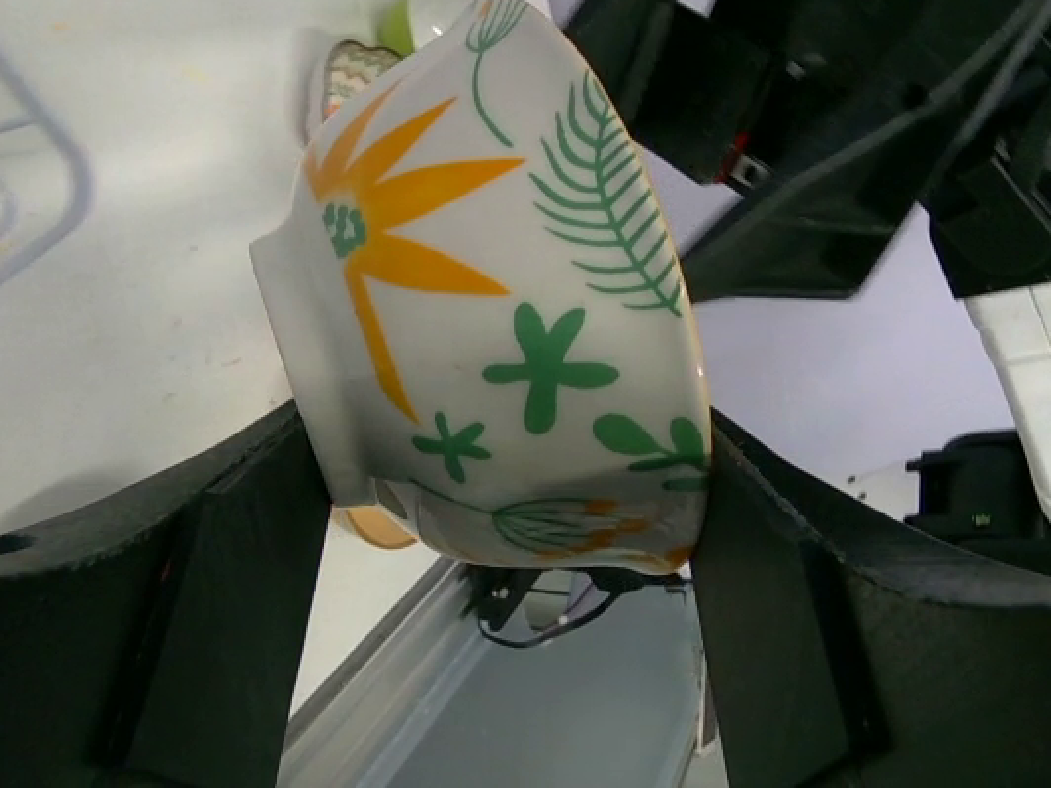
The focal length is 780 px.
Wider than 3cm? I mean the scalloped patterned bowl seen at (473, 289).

yep

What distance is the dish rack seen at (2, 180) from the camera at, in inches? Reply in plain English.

The camera sees the dish rack seen at (2, 180) at a depth of 13in.

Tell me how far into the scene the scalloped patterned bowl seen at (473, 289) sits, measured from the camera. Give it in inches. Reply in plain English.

Along the camera's viewing axis, the scalloped patterned bowl seen at (473, 289) is 4in out.

